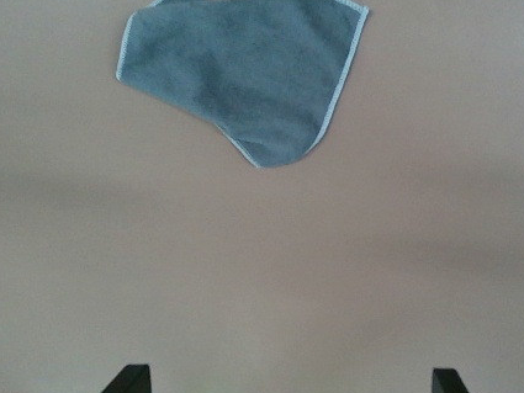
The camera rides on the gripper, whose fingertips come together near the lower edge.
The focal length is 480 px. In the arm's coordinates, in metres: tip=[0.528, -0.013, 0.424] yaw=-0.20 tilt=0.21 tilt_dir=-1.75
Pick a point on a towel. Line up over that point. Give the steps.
Towel: pixel (243, 67)
Spot straight below the gripper: (311, 141)
Gap right in the picture ≈ -0.075 m
Gap up in the picture ≈ 0.087 m
Picture right, in the arm's axes = (cos(yaw), sin(yaw)) = (cos(-0.20), sin(-0.20)) = (0.980, -0.199)
Picture up, in the arm's axes = (-sin(yaw), cos(yaw)) = (0.199, 0.980)
Move = gap right × picture right + gap up × picture up = -0.075 × (0.980, -0.199) + 0.087 × (0.199, 0.980) = (-0.056, 0.100) m
Goal = tip + move = (0.528, -0.013) + (-0.056, 0.100) = (0.472, 0.087) m
Length of the move = √((-0.056)² + 0.100²) = 0.115 m
Lined up before the move (within 0.02 m)? 0.115 ≥ 0.02, so no
